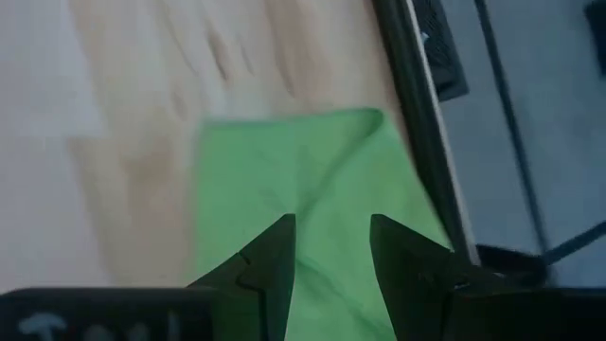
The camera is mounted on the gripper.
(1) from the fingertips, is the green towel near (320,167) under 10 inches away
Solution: yep
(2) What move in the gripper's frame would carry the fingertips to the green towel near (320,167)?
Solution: right 0.1 inches, then down 0.9 inches, then forward 5.0 inches
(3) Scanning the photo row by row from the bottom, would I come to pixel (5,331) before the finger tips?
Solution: yep
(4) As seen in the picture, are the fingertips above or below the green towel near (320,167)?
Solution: below
